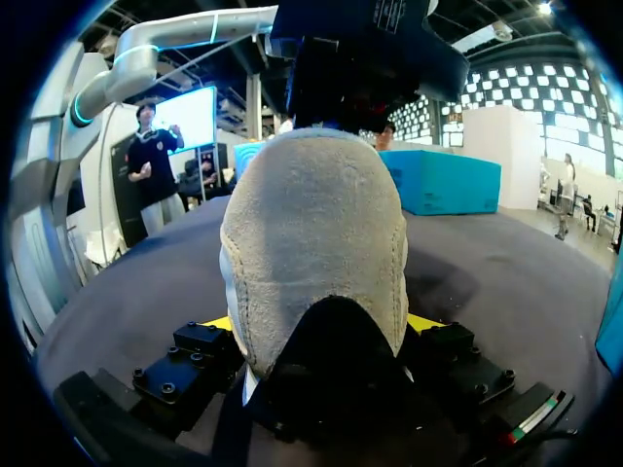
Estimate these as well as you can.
<question>The spot at pixel <241, 377> is it farther from camera than the spot at pixel <349, 286>?</question>
<answer>yes</answer>
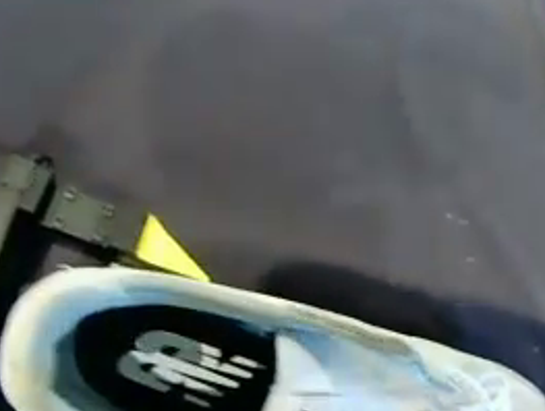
<question>The spot at pixel <338, 192> is it farther from camera than the spot at pixel <123, 254>?</question>
<answer>yes</answer>
